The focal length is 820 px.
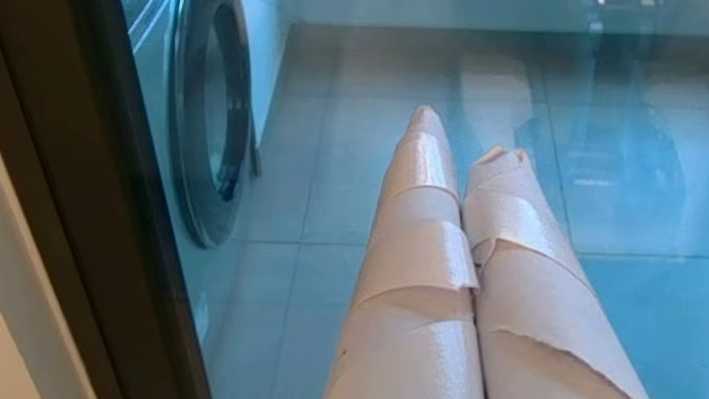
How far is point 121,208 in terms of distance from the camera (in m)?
0.791

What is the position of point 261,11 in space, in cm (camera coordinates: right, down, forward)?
(-7.7, -15.8, 70.7)

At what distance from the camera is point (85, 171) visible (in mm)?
769

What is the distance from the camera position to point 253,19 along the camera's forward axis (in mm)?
714

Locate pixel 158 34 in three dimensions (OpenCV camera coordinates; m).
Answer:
(-0.171, -0.143, 0.729)

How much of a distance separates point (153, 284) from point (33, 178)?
17.3 centimetres

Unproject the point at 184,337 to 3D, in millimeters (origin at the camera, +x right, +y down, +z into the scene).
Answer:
(-195, 161, 945)

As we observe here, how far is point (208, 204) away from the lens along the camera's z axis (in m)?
0.855

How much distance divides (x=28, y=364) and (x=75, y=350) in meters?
0.117

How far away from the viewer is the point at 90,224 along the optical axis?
0.812 meters

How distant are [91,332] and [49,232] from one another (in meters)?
0.146

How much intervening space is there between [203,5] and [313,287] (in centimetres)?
34.6

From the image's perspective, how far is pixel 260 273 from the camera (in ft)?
2.999

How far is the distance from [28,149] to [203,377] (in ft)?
1.256

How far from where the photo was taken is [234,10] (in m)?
0.708

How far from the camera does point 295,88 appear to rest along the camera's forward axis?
2.472ft

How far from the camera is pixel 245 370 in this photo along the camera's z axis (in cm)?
102.7
